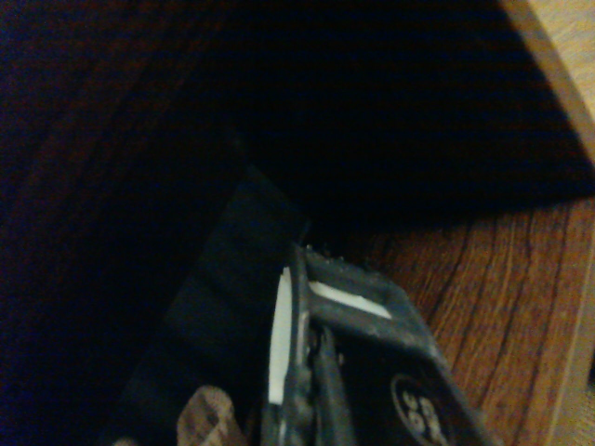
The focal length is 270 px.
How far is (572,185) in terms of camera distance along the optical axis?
0.09 meters

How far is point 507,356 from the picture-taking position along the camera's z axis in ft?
0.26

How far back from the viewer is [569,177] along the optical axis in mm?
84

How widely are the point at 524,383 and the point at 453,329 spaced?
2.9 cm

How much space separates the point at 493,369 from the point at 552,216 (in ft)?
0.18

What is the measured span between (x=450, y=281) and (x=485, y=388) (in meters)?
0.04

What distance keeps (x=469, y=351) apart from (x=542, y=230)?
4.7 cm

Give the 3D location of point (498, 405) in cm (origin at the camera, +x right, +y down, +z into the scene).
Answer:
(6.0, 5.6, 7.5)

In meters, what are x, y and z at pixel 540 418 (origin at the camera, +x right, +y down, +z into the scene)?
(0.064, 0.053, 0.065)

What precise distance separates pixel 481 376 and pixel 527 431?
18 mm

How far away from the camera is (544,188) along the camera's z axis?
0.09 m

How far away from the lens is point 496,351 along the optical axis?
84 mm

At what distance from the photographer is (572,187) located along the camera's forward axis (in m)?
0.09

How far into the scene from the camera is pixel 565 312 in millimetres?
73

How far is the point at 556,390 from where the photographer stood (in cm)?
6.5

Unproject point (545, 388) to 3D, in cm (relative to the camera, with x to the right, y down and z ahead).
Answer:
(6.7, 4.7, 6.8)

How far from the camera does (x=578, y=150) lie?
0.08m
